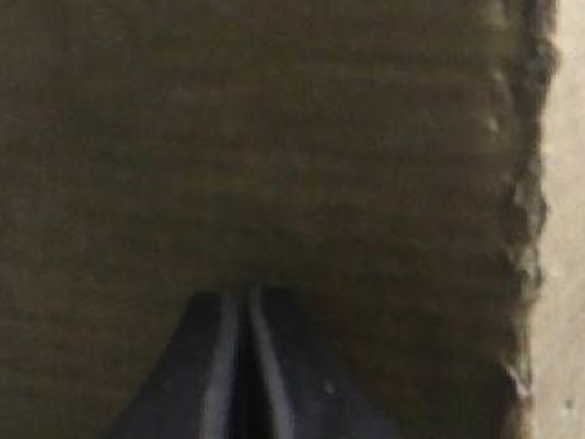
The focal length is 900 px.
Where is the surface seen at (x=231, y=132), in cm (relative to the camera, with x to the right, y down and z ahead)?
(-0.8, -1.2, 12.3)

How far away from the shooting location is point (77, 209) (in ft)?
0.439

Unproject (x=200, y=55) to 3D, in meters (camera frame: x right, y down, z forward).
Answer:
(-0.013, -0.022, 0.122)

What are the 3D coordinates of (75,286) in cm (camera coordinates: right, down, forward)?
(-3.3, 1.0, 13.7)

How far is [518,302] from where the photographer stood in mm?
119

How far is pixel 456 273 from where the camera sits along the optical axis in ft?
0.391

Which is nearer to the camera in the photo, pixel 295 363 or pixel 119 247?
pixel 295 363

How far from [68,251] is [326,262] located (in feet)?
0.132

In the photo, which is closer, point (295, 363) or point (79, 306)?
point (295, 363)

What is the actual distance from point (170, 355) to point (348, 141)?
0.123 ft

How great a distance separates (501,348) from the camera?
0.395 ft

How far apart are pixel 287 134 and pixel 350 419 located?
0.045 meters

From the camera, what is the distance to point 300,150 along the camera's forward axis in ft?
0.397

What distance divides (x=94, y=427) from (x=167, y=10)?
2.59 inches

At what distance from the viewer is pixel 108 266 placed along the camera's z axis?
0.135 meters

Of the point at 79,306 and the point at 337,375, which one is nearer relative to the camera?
the point at 337,375

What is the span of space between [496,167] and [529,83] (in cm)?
1.1

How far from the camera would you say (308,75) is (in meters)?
0.118

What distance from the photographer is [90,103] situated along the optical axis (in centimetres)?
12.9

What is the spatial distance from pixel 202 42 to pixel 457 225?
0.041 m

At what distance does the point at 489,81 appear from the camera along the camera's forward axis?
111 mm
